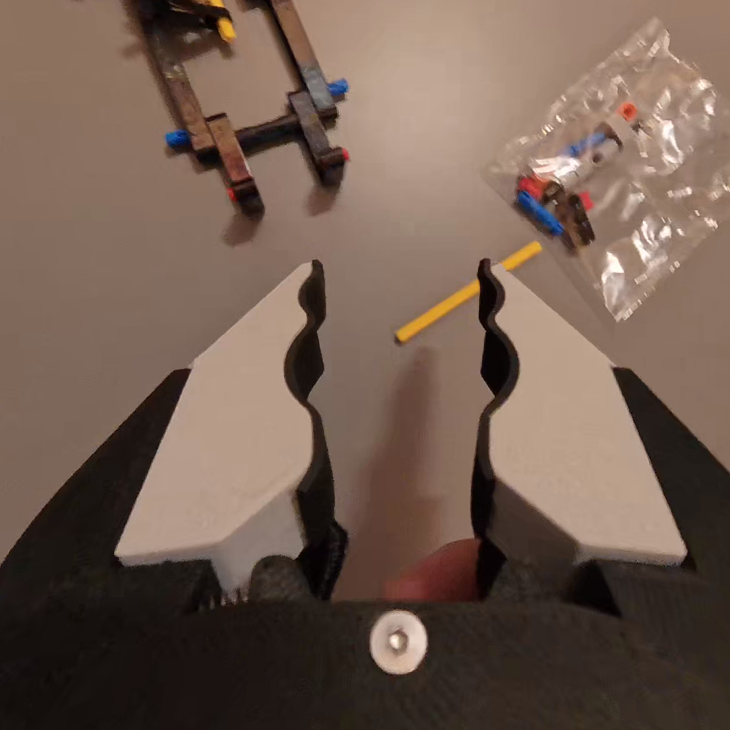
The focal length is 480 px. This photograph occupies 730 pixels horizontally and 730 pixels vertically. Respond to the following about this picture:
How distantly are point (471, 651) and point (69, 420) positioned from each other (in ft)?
0.57

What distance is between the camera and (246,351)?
0.10 m

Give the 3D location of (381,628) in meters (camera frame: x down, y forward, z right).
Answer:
(0.027, 0.055, 0.002)

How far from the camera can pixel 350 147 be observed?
0.610 feet

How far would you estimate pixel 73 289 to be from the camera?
18.0 centimetres

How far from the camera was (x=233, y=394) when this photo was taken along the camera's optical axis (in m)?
0.09

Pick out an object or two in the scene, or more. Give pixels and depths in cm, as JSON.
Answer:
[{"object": "loose yellow rod", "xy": [442, 305], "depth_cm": 18.8}]

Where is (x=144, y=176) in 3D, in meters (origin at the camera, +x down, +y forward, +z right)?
(-0.073, 0.180, -0.082)

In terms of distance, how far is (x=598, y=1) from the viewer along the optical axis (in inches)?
7.55

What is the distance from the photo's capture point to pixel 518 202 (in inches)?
7.58

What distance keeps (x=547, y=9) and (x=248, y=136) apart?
0.14 meters

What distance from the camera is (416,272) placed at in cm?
19.0

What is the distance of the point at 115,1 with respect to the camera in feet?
0.58
